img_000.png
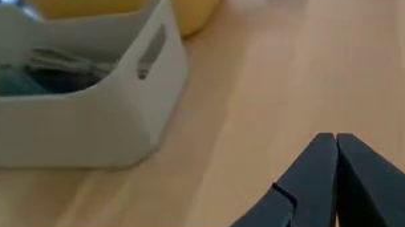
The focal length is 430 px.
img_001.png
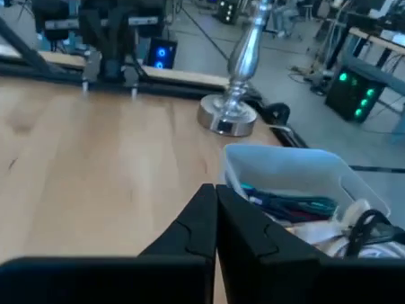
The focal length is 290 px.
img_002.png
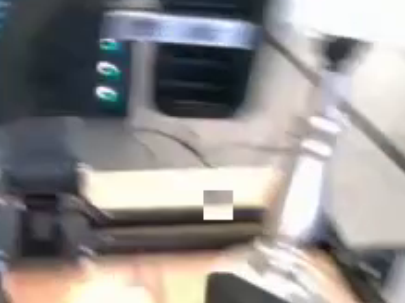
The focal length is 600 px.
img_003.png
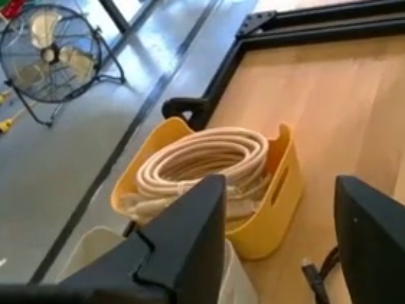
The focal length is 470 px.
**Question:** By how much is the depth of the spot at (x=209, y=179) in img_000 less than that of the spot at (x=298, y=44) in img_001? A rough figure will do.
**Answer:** 4.80 m

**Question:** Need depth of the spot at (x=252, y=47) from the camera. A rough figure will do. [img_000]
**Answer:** ~0.41 m

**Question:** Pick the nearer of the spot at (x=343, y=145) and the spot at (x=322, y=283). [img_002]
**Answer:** The spot at (x=322, y=283)

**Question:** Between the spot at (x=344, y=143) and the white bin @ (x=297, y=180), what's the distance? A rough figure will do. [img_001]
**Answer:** ~2.66 m

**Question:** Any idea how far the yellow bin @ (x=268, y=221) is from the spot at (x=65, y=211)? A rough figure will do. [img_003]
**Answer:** ~1.84 m

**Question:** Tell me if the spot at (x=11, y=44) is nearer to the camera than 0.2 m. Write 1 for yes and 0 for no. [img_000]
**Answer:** 0

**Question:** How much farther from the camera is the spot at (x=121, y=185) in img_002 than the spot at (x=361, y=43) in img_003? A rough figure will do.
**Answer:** 0.21 m

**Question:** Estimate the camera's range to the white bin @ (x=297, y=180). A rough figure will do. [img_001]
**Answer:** ~0.47 m

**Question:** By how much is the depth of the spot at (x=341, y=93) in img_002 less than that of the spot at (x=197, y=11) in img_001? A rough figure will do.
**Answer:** 4.46 m

